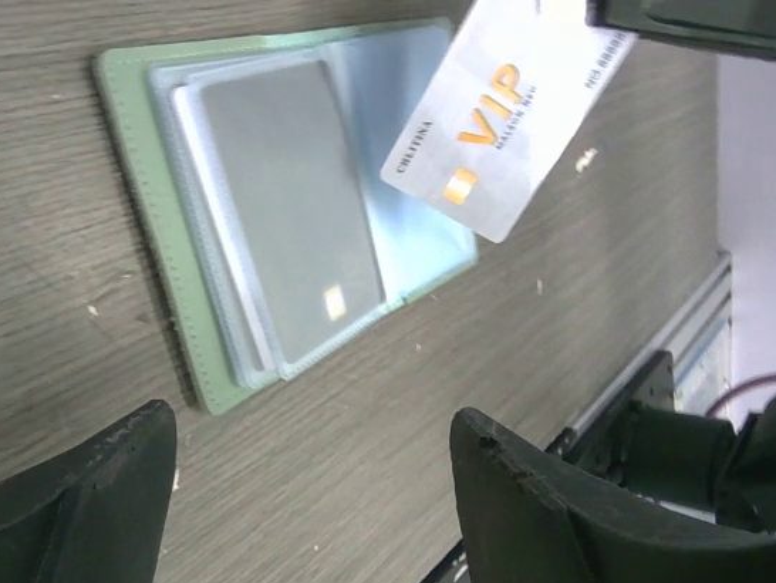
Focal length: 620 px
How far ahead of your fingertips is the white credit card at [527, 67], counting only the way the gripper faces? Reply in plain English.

Ignoring sideways offset, the white credit card at [527, 67] is ahead of the fingertips along the approach axis by 4.2 in.

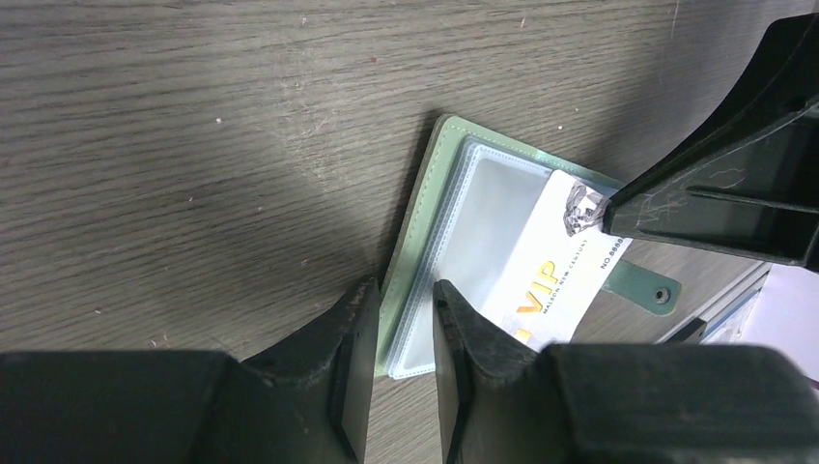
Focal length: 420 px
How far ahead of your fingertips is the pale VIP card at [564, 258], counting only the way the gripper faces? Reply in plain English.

Ignoring sideways offset, the pale VIP card at [564, 258] is ahead of the fingertips along the approach axis by 1.2 in.

